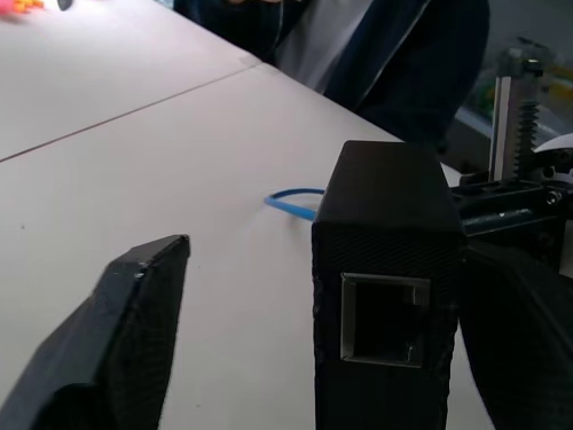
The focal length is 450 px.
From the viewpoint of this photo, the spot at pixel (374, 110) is 76cm away.
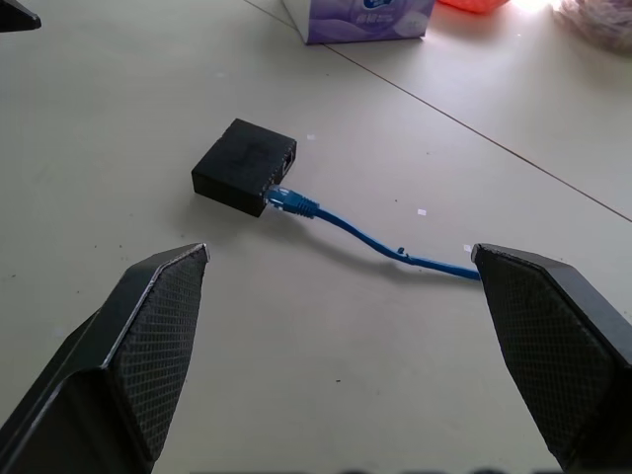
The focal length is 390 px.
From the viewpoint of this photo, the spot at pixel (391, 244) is 24cm away.
